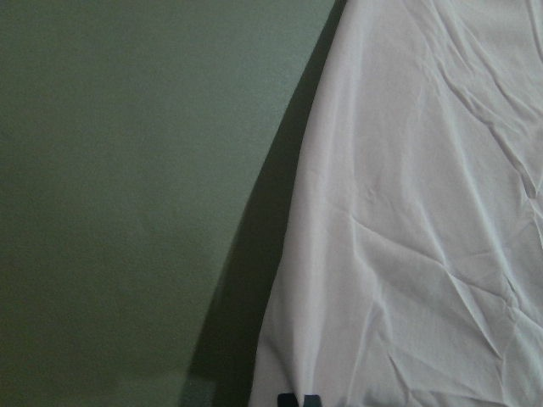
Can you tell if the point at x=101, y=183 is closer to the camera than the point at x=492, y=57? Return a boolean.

True

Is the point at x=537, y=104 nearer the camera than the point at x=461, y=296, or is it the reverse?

point at x=461, y=296

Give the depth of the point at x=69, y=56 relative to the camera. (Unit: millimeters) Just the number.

161

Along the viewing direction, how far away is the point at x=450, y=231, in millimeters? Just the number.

250

